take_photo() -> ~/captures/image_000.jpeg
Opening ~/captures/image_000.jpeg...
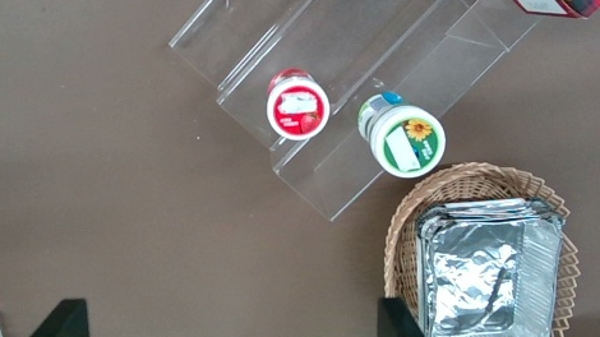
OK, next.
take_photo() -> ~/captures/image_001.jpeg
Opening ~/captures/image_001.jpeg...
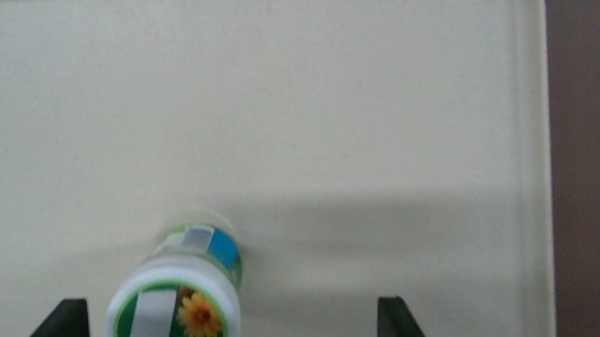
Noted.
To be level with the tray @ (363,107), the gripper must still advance 0.13 m.
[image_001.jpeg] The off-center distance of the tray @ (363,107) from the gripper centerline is 0.06 m right.
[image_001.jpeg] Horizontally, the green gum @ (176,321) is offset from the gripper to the left.
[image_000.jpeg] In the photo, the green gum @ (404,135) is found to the right of the gripper.
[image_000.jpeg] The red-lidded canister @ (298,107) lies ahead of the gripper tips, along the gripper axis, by 0.28 m.
